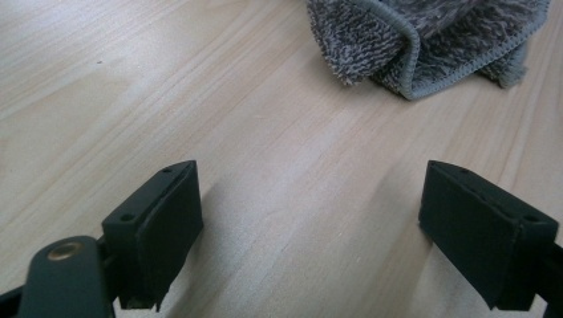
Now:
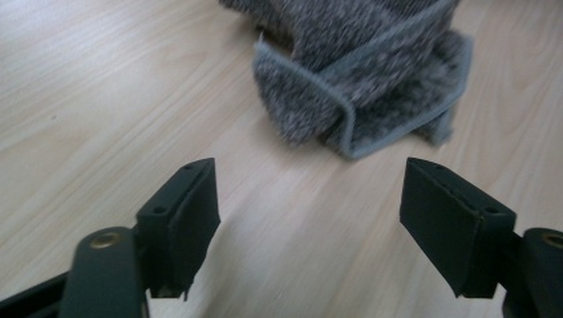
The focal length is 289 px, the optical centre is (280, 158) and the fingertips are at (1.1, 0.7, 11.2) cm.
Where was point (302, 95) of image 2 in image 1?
[361, 24]
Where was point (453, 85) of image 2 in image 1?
[532, 14]
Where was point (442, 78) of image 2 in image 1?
[520, 6]
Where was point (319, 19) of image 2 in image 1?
out of view
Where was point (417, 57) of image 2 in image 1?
out of view
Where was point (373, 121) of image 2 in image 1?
[435, 59]
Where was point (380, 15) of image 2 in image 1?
out of view
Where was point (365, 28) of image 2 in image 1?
out of view
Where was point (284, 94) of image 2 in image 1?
[341, 24]
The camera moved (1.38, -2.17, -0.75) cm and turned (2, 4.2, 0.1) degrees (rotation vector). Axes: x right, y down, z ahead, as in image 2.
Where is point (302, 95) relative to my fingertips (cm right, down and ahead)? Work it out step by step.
Match in image 1: (361, 24)
Lens distortion: small
Without the rotation = (361, 24) rotated by (-2, -4.2, -0.1) degrees = (337, 38)
Parallax in y = 38 - 95 = -57 px
Pixels from centre = 38 - 158 = -120 px
Depth = (focal length · move down - pixels from centre · move ahead) / parallax = (289 · (-2.17) - (-120) · (-0.75)) / (-57) = (-627.13 - 90) / (-57) = -717.13 / (-57) = 12.6 cm
Right of the camera = (x - centre x) · depth / focal length = (302 - 280) · 12.6 / 289 = 1.0 cm
Down from the camera = (y - centre y) · depth / focal length = (95 - 158) · 12.6 / 289 = -2.7 cm
From the fingertips = (right, down, depth) - fingertips = (1.0, -2.7, 12.6) - (1.1, 0.7, 11.2) = (-0.1, -3.4, 1.4) cm
Is that point where the fingertips would close? no
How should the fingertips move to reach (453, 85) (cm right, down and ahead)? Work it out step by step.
Match in image 1: (532, 14)
Lens distortion: small
Without the rotation = (532, 14) rotated by (-2, -4.2, -0.1) degrees = (493, 34)
Parallax in y = 34 - 85 = -51 px
Pixels from centre = 34 - 158 = -124 px
Depth = (focal length · move down - pixels from centre · move ahead) / parallax = (289 · (-2.17) - (-124) · (-0.75)) / (-51) = (-627.13 - 93) / (-51) = -720.13 / (-51) = 14.1 cm
Right of the camera ≈ 8.6 cm
Down from the camera ≈ -3.6 cm
From the fingertips = (right, down, depth) - fingertips = (8.6, -3.6, 14.1) - (1.1, 0.7, 11.2) = (7.5, -4.3, 2.9) cm
Is that point where the fingertips would close? no
